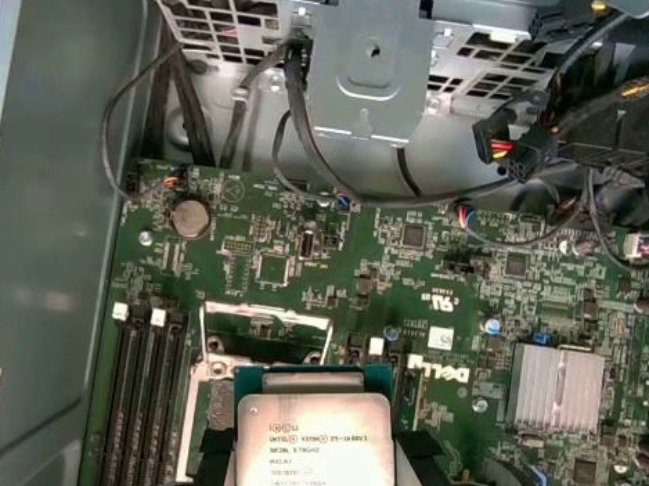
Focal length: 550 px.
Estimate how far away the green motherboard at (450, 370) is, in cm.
30.2
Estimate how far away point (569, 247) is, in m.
0.301
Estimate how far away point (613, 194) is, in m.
0.305
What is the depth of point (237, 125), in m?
0.321
